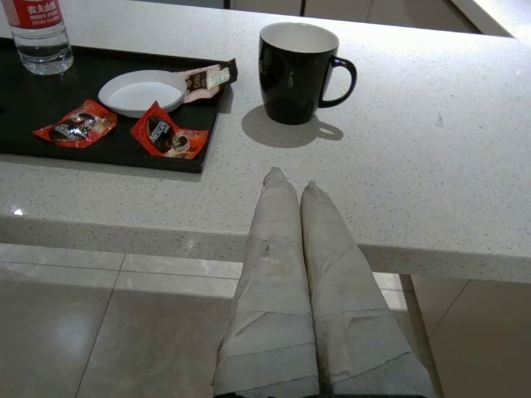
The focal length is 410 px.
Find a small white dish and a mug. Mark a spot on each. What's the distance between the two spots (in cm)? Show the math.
Small white dish: pixel (141, 88), depth ≈ 46.3 cm
Mug: pixel (294, 54), depth ≈ 39.3 cm
Difference in the image plane ≈ 17.0 cm
Depth difference = 46.3 - 39.3 = 7.0 cm
Total distance = √(difference in the image plane² + depth difference²) = √(17.0² + 7.0²) = 18.4 cm
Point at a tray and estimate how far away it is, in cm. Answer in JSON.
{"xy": [35, 97], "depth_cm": 43.8}
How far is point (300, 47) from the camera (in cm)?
44.3
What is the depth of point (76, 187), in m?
0.354
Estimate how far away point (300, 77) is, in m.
0.411
